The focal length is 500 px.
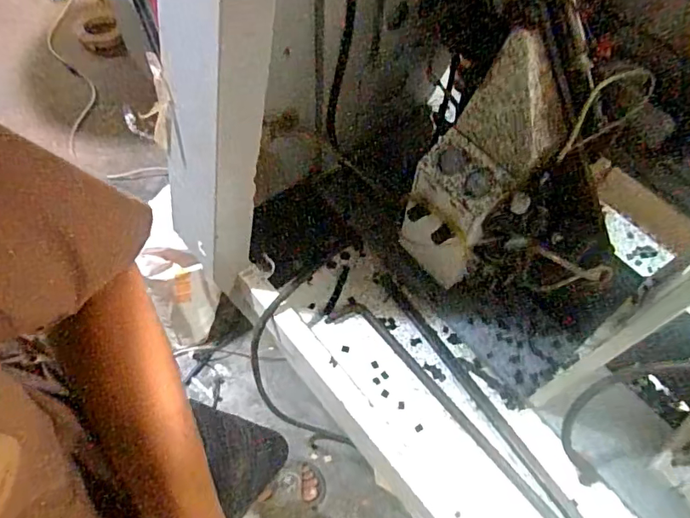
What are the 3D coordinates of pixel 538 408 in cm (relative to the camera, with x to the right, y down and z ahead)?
(36.8, 28.4, 94.3)

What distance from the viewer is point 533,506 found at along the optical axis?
2.888ft

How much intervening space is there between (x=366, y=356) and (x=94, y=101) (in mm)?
2026

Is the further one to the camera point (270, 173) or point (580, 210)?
point (270, 173)

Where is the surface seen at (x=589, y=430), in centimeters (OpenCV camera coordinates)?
(46.4, 32.6, 94.4)

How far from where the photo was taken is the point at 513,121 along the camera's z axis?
85.9 cm

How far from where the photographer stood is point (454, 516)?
81.4cm

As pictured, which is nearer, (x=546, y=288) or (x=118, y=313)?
(x=118, y=313)

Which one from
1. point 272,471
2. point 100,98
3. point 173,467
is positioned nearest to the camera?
point 173,467

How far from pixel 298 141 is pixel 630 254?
0.81 meters

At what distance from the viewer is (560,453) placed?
928 millimetres

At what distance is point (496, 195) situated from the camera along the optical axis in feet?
2.94

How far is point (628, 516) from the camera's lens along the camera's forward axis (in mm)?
888

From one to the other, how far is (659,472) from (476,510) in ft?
1.17

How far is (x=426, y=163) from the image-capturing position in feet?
3.09

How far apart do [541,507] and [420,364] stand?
327 mm

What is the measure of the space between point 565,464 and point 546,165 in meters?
0.55

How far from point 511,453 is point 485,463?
55mm

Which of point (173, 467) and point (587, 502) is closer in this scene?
point (173, 467)

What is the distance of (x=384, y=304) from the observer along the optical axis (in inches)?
42.20

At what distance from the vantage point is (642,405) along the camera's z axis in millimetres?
936

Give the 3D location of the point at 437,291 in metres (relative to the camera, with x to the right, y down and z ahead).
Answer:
(0.200, 0.071, 1.070)

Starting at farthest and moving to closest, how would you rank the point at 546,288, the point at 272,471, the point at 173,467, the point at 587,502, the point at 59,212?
the point at 546,288
the point at 587,502
the point at 272,471
the point at 173,467
the point at 59,212
